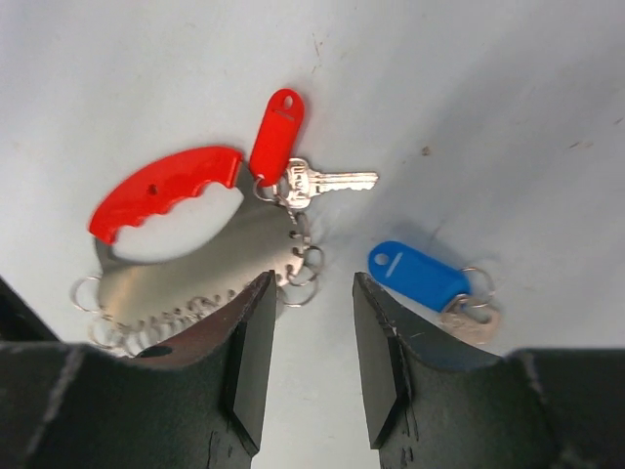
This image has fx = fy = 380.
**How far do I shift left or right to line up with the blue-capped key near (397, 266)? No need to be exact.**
right by 4 cm

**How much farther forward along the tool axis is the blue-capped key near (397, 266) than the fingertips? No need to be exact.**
2 cm

